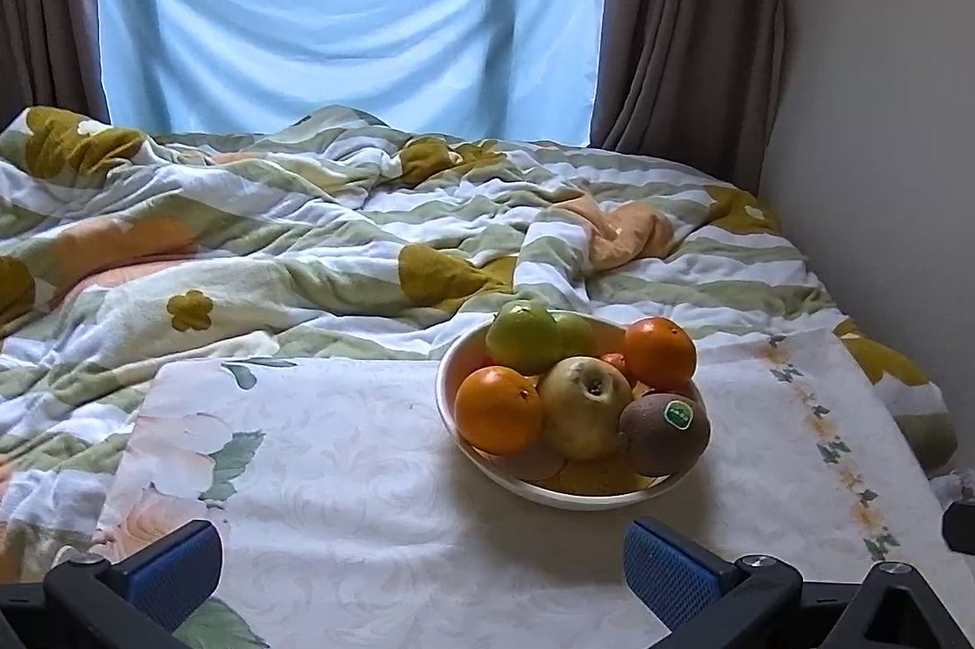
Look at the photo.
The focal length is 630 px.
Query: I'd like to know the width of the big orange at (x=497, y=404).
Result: That'd be about 54 mm.
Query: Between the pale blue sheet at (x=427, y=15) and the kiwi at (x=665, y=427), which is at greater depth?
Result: Probably the pale blue sheet.
